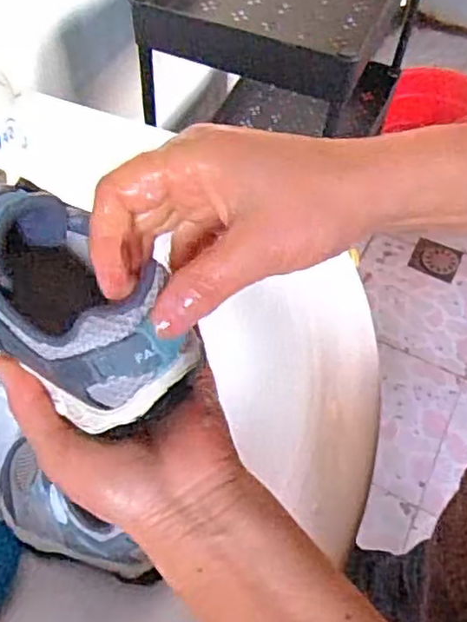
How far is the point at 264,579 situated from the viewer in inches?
9.88

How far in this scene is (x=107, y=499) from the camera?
0.269 metres

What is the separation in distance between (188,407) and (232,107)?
716mm

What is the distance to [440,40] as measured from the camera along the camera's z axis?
6.045 ft

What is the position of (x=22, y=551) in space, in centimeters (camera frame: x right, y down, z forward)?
(-15.7, 17.7, 49.0)

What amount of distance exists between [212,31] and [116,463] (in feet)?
1.387

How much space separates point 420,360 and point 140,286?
1.161 m

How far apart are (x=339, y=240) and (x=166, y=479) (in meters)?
0.120

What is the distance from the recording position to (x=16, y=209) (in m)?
0.262

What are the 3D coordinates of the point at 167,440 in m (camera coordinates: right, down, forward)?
(-0.028, 0.054, 0.279)

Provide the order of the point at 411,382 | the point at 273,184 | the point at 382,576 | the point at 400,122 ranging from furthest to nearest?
1. the point at 400,122
2. the point at 411,382
3. the point at 382,576
4. the point at 273,184

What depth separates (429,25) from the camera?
1.841 meters

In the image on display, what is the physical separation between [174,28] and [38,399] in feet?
1.331

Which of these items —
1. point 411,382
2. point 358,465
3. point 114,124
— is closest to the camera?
point 358,465

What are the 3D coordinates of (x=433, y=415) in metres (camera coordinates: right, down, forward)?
(0.379, 0.196, 1.280)

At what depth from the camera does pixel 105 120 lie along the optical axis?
1.919 feet

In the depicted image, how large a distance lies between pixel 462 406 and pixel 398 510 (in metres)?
0.246

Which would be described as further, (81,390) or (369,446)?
(369,446)

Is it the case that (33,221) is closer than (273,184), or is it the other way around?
(273,184)

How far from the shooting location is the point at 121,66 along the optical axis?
733 millimetres

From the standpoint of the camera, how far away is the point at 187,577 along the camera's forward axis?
0.857ft

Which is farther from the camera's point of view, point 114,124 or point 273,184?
point 114,124

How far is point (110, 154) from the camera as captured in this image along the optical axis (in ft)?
1.930
